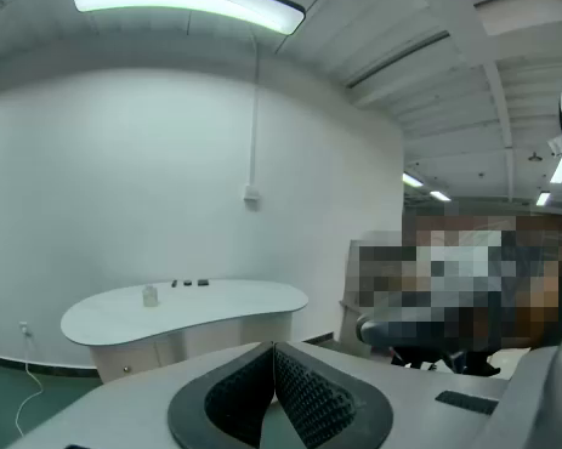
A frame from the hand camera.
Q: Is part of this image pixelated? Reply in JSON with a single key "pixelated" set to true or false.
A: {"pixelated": true}
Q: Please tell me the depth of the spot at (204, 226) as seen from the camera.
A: about 1110 millimetres
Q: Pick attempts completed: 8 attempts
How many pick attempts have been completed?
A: 8 attempts
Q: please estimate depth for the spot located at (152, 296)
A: about 659 millimetres
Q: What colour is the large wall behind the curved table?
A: White
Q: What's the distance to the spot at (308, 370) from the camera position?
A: about 68 millimetres
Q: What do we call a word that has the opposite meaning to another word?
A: An antonym
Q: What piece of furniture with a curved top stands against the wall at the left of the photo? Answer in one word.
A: Table
